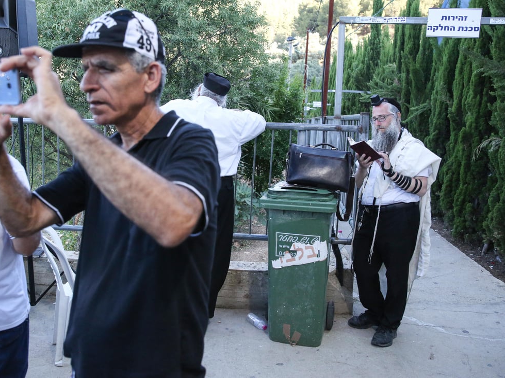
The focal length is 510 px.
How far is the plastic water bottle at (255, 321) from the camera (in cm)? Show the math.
Opposite edges: (247, 314), (267, 328)
Real size ≈ 20.4 cm
Apparent size = √((267 − 247)² + (328 − 314)²) = 24 px
Depth = focal length × real size / apparent size = 510 × 20.4 / 24 = 433.5 cm
